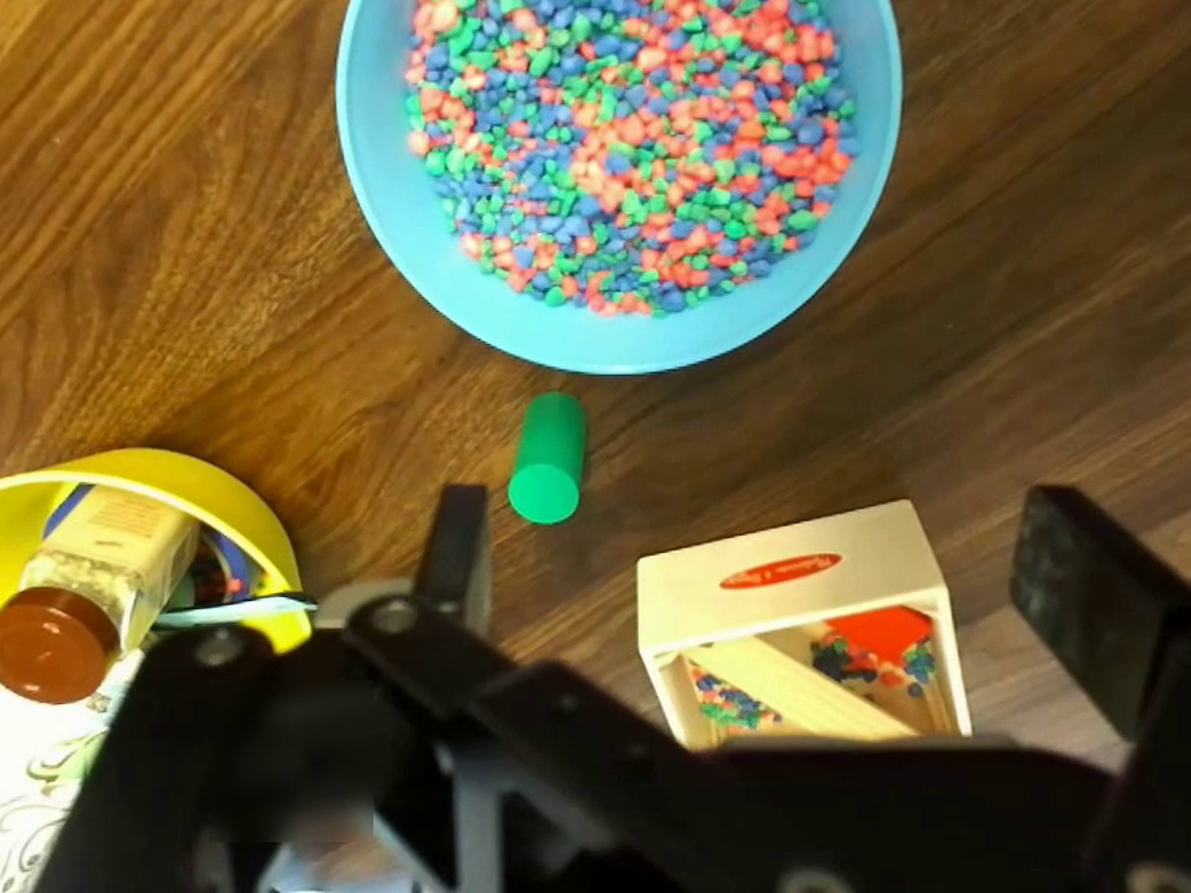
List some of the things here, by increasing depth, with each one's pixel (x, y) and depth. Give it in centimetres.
green cylinder: [545, 481], 38.7 cm
white wooden box: [842, 625], 45.3 cm

